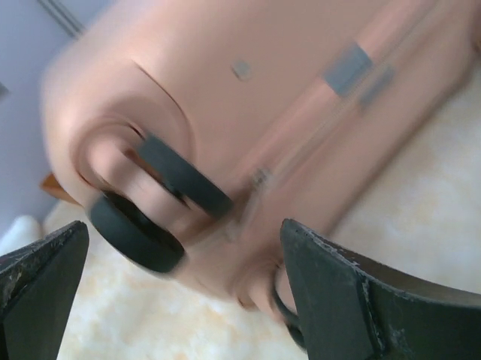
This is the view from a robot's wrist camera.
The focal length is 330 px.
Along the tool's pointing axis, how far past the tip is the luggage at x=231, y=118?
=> Around 0.084 m
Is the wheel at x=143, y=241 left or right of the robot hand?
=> Left
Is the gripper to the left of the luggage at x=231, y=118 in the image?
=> Yep
